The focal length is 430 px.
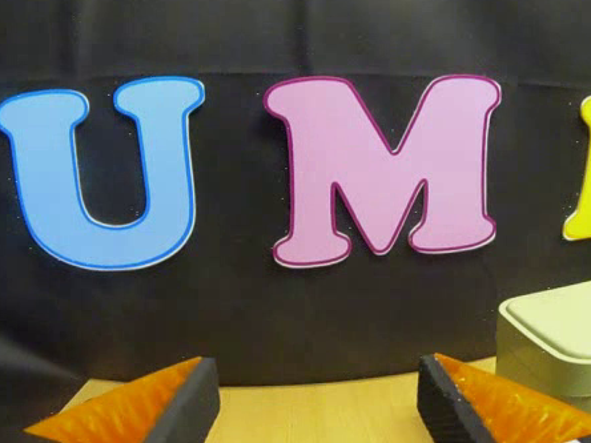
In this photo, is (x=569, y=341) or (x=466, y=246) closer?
(x=569, y=341)

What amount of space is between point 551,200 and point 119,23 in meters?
0.726

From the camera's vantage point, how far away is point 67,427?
94 millimetres

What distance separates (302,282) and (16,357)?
23.08 inches

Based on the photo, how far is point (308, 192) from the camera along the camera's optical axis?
59.0cm

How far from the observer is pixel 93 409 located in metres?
0.107

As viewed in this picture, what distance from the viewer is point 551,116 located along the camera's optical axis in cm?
56.1

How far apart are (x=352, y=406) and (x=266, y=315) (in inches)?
10.13

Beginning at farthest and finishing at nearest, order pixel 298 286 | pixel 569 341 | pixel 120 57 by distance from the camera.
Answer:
1. pixel 298 286
2. pixel 120 57
3. pixel 569 341

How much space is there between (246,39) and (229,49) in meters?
0.029

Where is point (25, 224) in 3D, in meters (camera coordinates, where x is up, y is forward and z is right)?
(-0.017, 0.575, -0.423)

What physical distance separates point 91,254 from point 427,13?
644 mm

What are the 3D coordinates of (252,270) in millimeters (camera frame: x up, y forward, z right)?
(-85, 635, -65)

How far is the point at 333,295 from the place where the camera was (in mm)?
654

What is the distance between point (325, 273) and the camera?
64.2 cm

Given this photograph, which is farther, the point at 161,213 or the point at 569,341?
the point at 161,213

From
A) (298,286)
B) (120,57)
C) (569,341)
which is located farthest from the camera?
(298,286)

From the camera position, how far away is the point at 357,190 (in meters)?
0.591

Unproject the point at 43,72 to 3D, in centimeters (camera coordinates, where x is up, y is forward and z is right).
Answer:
(23.6, 50.9, -37.4)

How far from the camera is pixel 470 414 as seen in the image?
104mm

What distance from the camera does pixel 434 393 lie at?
0.423 ft

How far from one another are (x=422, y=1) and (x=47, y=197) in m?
0.649
